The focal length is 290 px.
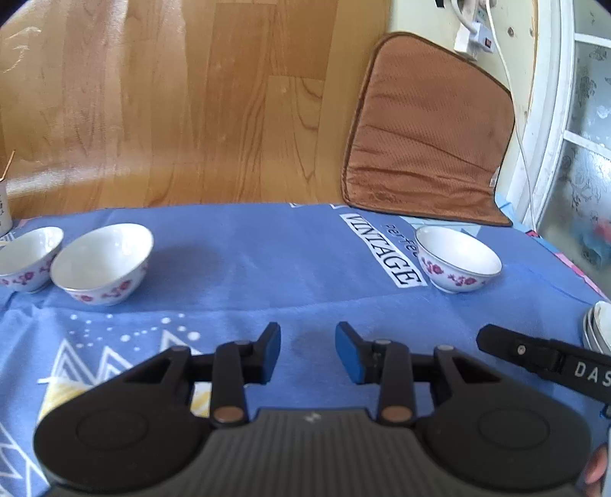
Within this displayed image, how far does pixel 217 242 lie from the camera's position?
0.921ft

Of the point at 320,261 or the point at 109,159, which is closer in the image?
the point at 320,261

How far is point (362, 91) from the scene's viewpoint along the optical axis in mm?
384

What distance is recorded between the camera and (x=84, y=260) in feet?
0.603

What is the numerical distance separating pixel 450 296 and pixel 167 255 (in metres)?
0.268

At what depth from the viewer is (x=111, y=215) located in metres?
0.316

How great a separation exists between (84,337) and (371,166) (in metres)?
0.451

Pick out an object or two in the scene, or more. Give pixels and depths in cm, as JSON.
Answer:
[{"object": "blue tablecloth", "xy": [267, 260], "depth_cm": 26.2}, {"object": "brown seat cushion", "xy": [428, 130], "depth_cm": 43.0}]

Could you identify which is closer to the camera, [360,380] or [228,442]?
[228,442]

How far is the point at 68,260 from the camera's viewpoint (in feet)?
0.556

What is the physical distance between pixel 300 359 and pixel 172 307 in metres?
0.102

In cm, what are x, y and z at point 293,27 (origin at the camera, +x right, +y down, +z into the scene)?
(-2.9, -34.6, 31.3)

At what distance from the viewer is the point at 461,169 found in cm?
49.4

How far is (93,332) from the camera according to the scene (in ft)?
0.506

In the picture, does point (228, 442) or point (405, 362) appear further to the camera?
point (405, 362)

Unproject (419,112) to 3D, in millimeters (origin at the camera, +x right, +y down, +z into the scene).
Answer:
(180, -253, 409)

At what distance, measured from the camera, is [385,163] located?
17.72 inches

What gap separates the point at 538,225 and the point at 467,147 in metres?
0.305
